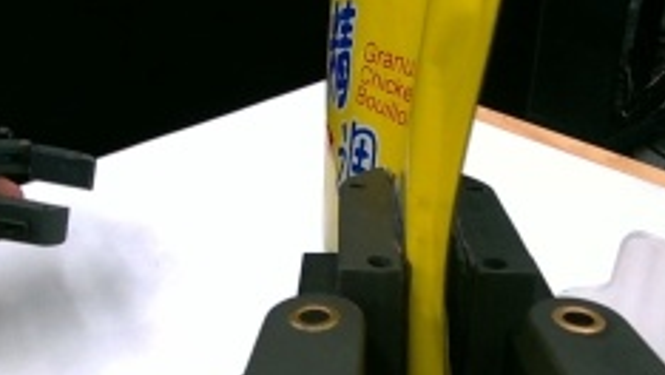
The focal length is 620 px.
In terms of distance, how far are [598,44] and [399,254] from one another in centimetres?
158.1

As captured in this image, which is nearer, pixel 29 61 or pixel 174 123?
pixel 29 61

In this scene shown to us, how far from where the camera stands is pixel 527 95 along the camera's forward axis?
1.486 metres

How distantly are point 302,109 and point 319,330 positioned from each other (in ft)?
2.047

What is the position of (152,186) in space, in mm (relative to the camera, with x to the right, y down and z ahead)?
(-162, -1, 564)

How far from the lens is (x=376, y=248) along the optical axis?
0.083 m

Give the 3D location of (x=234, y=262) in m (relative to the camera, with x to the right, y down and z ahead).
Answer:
(-0.070, 0.055, 0.450)

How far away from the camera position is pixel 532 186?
1.622ft

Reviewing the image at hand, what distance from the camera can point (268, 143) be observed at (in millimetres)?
617

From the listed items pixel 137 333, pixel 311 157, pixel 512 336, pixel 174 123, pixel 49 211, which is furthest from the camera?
pixel 174 123

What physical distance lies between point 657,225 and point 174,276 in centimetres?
34.7

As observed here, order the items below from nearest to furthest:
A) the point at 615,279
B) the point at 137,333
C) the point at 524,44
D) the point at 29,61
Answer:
1. the point at 615,279
2. the point at 137,333
3. the point at 29,61
4. the point at 524,44

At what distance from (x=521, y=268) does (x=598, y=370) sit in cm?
1.8

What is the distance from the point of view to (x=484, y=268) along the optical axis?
0.254ft

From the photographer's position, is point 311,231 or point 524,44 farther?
point 524,44

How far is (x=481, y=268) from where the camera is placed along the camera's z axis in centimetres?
7.7

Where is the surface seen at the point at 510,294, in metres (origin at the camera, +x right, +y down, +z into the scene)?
(0.023, 0.014, 0.077)

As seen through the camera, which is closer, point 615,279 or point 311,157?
point 615,279

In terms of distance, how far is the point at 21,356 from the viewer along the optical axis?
0.387 metres

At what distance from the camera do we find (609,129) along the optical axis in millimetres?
1658

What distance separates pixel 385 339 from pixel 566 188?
1.461 feet

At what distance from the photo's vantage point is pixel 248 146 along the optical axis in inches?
24.31
